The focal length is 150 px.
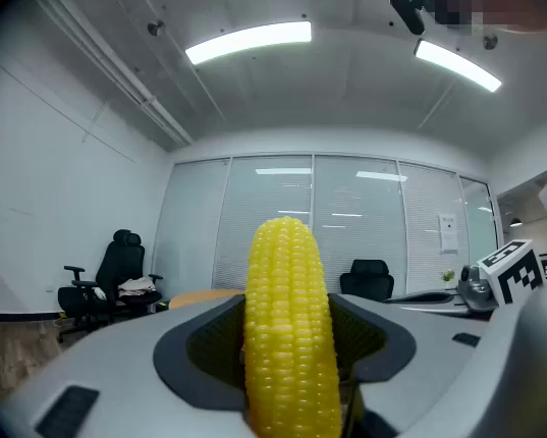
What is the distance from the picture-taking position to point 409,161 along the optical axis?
1449 millimetres

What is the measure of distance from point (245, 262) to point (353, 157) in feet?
5.75

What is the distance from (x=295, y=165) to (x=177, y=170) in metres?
1.82

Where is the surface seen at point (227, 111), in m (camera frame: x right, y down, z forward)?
(-0.797, -1.807, 2.262)

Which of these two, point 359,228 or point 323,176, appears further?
point 323,176

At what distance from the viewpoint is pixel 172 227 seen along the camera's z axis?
6.408ft

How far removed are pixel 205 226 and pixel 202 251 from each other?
0.985 feet

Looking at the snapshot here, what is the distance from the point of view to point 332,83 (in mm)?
1777

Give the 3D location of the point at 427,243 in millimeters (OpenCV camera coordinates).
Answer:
(1687, 273, 1215)

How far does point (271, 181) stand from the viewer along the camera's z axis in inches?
69.90

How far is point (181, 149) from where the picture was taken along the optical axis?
7.458 feet

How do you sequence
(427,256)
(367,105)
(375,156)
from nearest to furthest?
(427,256), (375,156), (367,105)

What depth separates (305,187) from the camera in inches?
65.72

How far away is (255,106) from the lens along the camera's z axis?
7.074ft

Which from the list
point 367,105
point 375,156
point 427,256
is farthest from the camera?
point 367,105

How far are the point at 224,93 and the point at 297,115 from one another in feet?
4.31

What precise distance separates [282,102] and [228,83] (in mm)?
905

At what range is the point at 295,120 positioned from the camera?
6.301 ft

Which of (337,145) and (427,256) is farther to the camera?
(337,145)

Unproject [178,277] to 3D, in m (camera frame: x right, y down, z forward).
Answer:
(-1.236, 0.748, 1.770)

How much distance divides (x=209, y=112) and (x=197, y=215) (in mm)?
1918

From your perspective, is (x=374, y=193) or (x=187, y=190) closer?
(x=374, y=193)

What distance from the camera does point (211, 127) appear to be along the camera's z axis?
223.8cm
